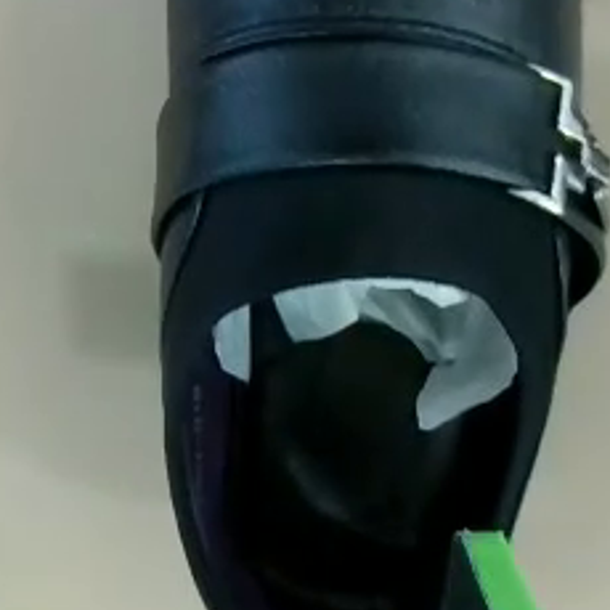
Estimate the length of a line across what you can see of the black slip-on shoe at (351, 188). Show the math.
Real size: about 7.9 cm
Edges: (157, 188), (608, 188)
Size in the image = 608 - 157 = 451 px
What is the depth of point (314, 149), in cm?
14.4
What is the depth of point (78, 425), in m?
0.27
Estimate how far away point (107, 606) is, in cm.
29.5
